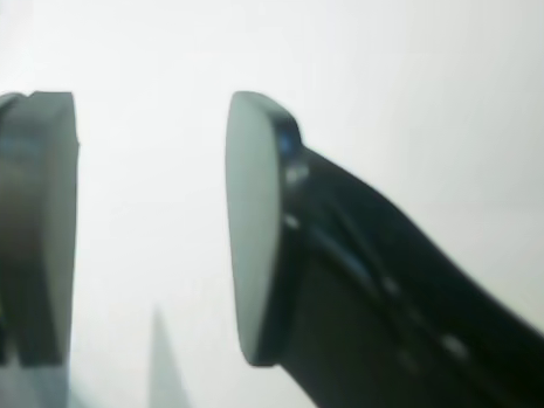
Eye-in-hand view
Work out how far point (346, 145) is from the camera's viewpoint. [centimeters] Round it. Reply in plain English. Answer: From the lens, point (346, 145) is about 27 centimeters away.
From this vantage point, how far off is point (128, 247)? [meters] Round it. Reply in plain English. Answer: Seen from the camera, point (128, 247) lies at a depth of 0.22 meters.
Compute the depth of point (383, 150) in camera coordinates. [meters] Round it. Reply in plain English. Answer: From where the picture was taken, point (383, 150) is about 0.27 meters away.
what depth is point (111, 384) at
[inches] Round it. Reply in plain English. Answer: Relative to the camera, point (111, 384) sits at a depth of 8 inches.
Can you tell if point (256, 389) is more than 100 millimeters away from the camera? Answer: Yes
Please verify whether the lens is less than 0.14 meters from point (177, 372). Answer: No
